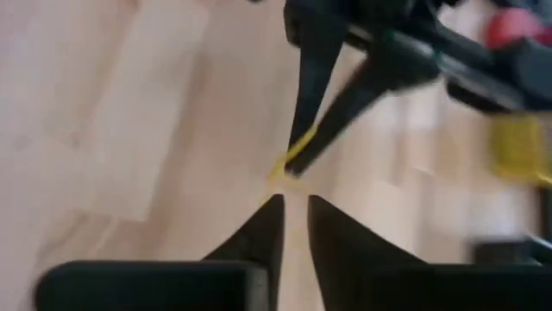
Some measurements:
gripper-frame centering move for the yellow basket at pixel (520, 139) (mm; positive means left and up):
-297, -44
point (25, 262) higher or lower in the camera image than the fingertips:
lower
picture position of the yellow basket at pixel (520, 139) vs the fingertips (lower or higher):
higher
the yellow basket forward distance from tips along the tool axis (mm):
236
